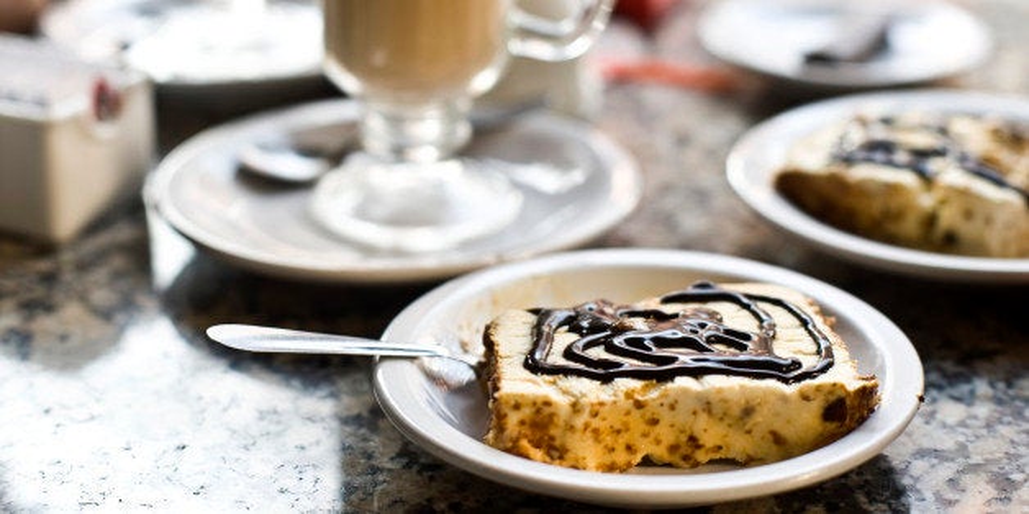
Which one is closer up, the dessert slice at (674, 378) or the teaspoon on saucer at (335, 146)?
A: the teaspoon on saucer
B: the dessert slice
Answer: B
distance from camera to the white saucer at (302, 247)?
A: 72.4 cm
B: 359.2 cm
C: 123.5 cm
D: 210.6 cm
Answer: A
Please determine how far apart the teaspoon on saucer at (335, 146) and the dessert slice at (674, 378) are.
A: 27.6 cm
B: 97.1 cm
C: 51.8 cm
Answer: A
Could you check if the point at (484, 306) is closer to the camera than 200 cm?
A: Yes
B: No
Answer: A
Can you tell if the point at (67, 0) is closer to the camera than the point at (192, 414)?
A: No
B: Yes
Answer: A
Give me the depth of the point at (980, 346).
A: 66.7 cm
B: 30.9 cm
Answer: A
